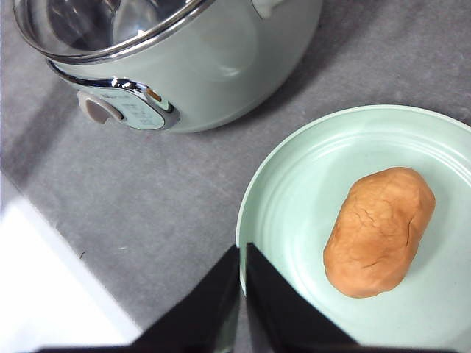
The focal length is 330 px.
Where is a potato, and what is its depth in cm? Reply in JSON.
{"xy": [379, 232], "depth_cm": 19.8}
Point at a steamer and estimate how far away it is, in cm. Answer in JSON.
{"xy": [213, 66], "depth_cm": 23.7}
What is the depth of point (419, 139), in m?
0.250
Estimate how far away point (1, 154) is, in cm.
45.3
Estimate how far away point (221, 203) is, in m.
0.309
